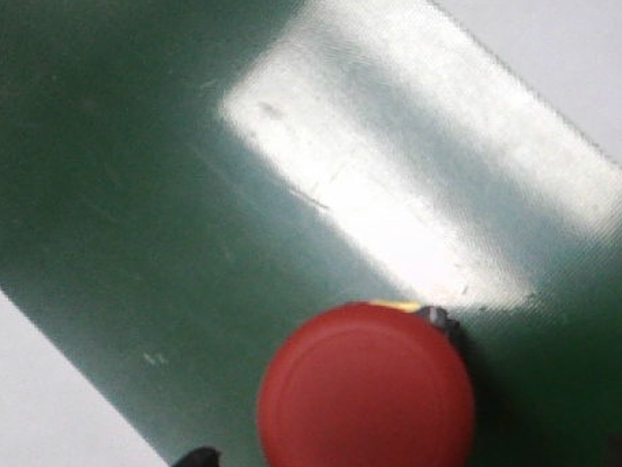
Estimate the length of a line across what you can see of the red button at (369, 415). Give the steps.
Real size: about 3.9 cm
Opposite edges: (258, 415), (472, 415)
Size in the image = 472 - 258 = 214 px
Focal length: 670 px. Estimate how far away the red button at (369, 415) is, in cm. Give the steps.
Distance from the camera = focal length * real size / size in the image = 670 * 3.9 / 214 = 12.2 cm
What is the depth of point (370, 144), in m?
0.191
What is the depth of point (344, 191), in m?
0.191
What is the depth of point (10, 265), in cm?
20.0
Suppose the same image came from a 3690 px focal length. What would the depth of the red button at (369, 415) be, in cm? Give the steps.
Distance from the camera = focal length * real size / size in the image = 3690 * 3.9 / 214 = 67.2 cm
